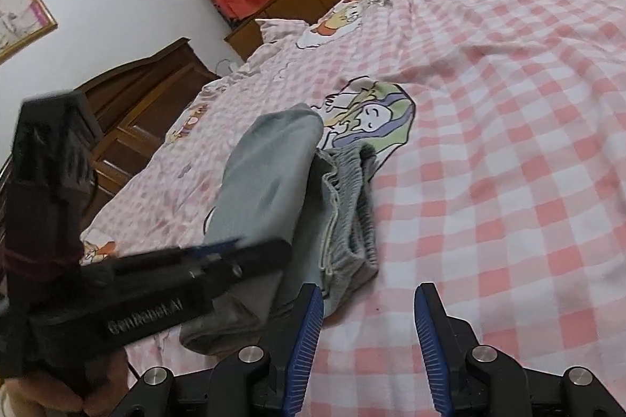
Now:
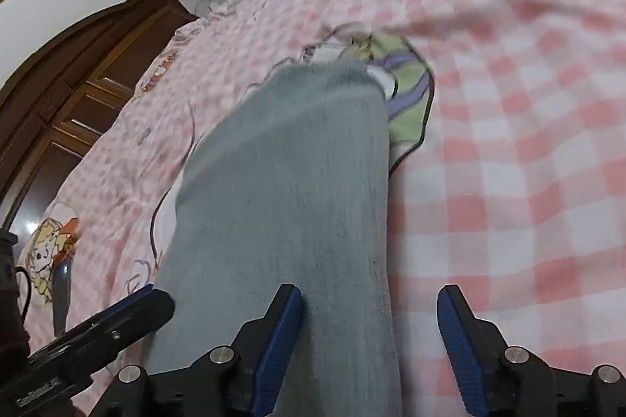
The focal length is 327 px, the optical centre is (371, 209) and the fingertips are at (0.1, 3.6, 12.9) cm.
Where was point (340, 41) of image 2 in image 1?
[353, 90]
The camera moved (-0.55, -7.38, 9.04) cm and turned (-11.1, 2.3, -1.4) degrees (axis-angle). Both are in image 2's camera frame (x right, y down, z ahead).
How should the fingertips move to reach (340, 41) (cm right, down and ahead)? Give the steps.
In image 1: (353, 90)
Lens distortion: too large to triangulate
Depth ≈ 28.3 cm
Right of the camera ≈ -3.0 cm
Down from the camera ≈ -16.1 cm
Offset = (right, down, depth) - fingertips = (-3.0, -16.1, 28.3) - (0.1, 3.6, 12.9) = (-3.1, -19.7, 15.4) cm
Is that point where the fingertips would close? no
